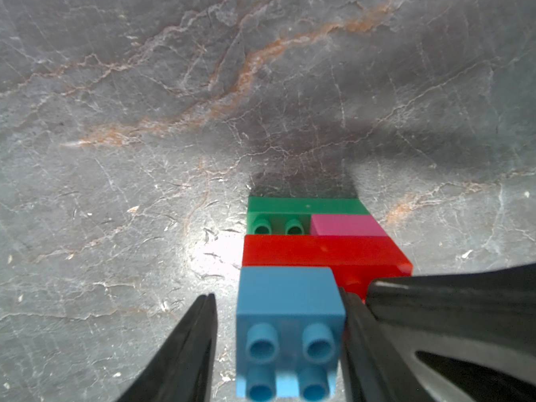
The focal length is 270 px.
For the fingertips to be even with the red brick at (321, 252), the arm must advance 0.6 inches.
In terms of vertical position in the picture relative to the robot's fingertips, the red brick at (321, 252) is further up.
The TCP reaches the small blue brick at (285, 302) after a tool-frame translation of 0.1 inches to the right, 0.7 inches up and 0.3 inches back.
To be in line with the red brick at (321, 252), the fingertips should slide 0.7 inches to the right.
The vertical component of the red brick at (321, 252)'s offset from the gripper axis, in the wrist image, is 0.5 inches up.
